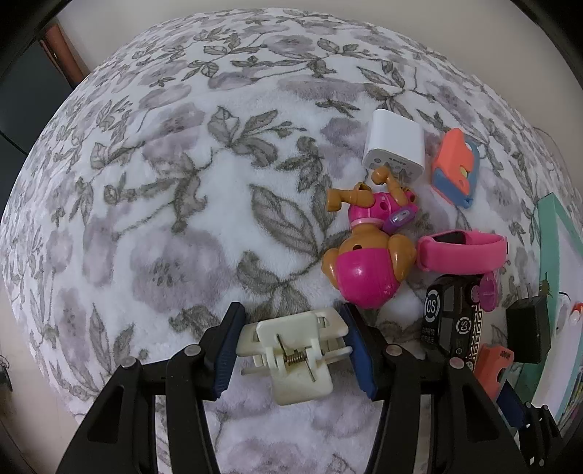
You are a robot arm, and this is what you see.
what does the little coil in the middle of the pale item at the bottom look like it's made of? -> metal
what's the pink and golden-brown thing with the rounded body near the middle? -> a small toy figure
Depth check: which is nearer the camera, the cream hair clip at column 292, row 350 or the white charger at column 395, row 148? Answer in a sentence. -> Measured from the camera, the closer of the cream hair clip at column 292, row 350 and the white charger at column 395, row 148 is the cream hair clip.
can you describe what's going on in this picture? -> a black gripper is reaching over a surface covered in a grey and white leafy floral pattern, with a cream clip-like item between its fingers. a bunch of small colorful things sit to the right, including a pink and brown toy figure, a white block-shaped item and an orange and blue piece. part of something with a green edge shows at the right side.
